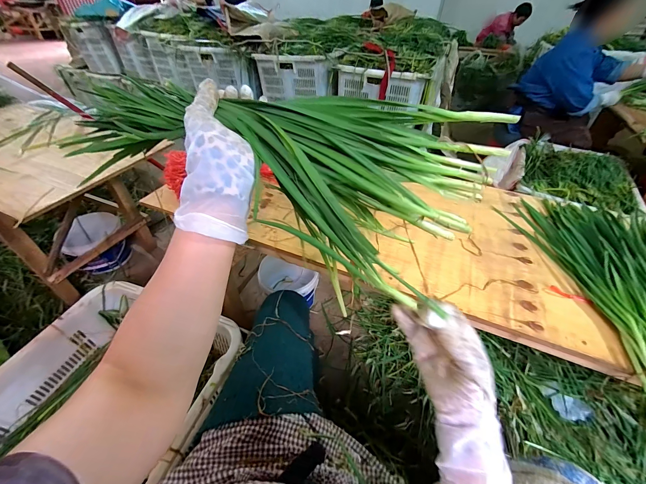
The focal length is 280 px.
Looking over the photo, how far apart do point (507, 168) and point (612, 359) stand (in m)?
1.38

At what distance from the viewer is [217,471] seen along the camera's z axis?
42.3 centimetres

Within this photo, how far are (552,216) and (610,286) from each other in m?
0.24

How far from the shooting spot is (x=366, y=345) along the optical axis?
42.37 inches

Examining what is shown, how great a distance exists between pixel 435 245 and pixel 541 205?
36.9 centimetres

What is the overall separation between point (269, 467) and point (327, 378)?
1.976 ft

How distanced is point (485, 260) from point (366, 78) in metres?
1.25

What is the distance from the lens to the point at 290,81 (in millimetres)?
1624

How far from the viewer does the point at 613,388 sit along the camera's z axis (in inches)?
36.57

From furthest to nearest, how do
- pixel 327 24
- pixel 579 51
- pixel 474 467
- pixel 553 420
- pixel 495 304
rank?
1. pixel 327 24
2. pixel 579 51
3. pixel 553 420
4. pixel 495 304
5. pixel 474 467

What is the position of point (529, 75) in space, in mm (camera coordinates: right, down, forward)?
(1406, -1136, 1913)

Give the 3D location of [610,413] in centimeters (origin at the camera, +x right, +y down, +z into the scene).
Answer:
(91.7, 54.8, 89.6)

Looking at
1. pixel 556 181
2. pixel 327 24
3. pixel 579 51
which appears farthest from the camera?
pixel 327 24

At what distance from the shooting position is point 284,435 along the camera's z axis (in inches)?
18.33

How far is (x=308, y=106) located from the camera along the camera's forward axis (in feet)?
0.92

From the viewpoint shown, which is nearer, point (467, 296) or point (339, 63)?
point (467, 296)

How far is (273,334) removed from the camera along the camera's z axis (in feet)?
1.84

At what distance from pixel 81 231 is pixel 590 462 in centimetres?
214.9

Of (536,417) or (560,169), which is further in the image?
(560,169)

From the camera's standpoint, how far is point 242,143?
0.880 ft

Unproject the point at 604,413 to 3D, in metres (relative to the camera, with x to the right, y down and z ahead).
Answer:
(0.901, 0.550, 0.900)

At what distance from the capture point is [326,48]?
59.24 inches

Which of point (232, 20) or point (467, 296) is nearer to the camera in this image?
point (467, 296)
